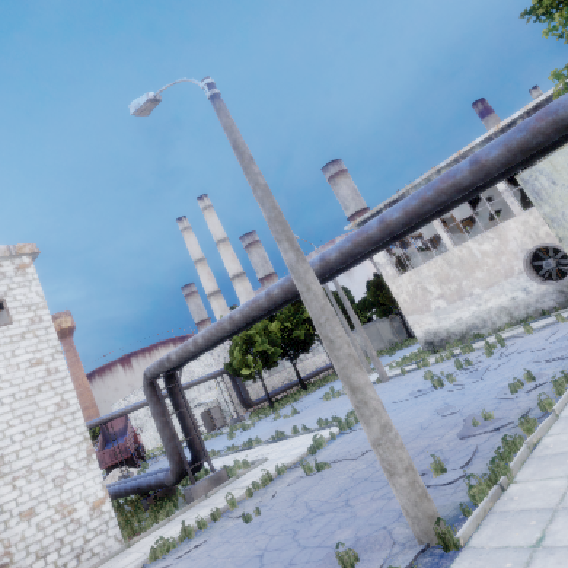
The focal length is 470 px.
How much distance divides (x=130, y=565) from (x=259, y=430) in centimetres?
1960

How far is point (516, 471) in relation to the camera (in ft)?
29.6

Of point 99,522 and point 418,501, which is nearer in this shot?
point 418,501

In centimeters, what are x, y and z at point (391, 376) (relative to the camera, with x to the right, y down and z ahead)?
(615, 545, 2973)

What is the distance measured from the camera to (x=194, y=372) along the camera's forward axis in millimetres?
50957

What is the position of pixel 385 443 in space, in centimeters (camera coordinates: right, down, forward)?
(152, 248, 785)

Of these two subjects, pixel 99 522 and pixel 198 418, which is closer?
pixel 99 522

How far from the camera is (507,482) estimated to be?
28.4ft

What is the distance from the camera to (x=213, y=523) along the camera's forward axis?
13.9 metres

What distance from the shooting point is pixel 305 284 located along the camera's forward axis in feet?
27.2

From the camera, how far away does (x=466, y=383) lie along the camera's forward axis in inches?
733

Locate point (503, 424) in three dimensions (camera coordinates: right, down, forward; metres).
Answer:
(4.99, 3.23, 12.05)

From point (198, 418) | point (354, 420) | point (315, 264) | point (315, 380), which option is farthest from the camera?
point (315, 380)

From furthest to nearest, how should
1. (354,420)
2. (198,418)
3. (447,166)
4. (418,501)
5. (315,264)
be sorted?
(198,418) > (447,166) > (354,420) > (315,264) > (418,501)

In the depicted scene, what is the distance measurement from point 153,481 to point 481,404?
12.9m

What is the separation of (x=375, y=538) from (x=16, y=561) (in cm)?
1132

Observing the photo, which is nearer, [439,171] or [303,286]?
[303,286]

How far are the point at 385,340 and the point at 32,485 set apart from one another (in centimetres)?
4623

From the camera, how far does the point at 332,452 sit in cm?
1663

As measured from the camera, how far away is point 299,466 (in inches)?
640

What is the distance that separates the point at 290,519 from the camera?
11494 mm

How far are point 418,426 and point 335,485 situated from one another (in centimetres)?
389

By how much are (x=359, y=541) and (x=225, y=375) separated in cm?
4117
